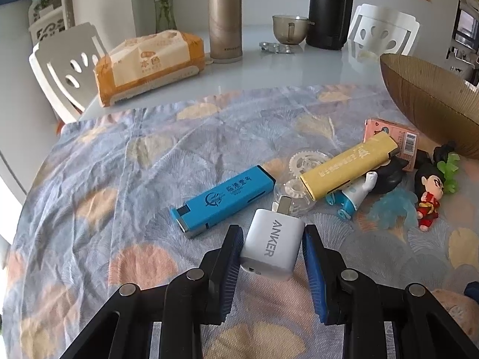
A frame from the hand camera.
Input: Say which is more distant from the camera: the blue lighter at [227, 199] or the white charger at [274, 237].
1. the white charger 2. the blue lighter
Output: 2
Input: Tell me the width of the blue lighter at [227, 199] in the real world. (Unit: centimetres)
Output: 2.4cm
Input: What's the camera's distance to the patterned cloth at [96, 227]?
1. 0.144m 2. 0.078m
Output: 1
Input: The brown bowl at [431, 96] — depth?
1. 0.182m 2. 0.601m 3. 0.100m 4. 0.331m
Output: 1
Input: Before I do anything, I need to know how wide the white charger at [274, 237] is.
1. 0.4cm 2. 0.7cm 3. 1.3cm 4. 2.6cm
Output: 4
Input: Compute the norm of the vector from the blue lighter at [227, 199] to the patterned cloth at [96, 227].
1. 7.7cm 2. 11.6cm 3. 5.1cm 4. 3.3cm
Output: 2
